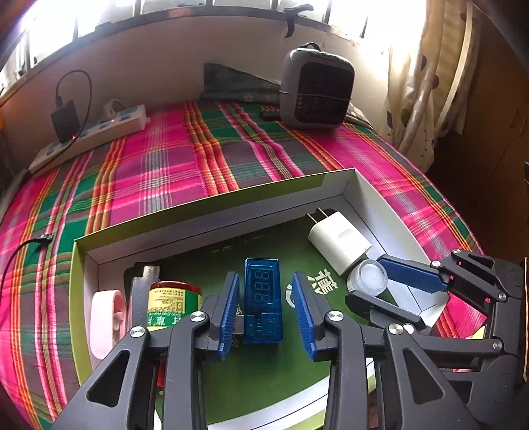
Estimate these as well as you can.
What width must the gripper clear to close on the translucent blue USB meter located at (263, 320)? Answer in millimetres.
~21 mm
Next: the white charger plug located at (337, 239) or the power strip located at (129, 121), which is closer to the camera?
the white charger plug
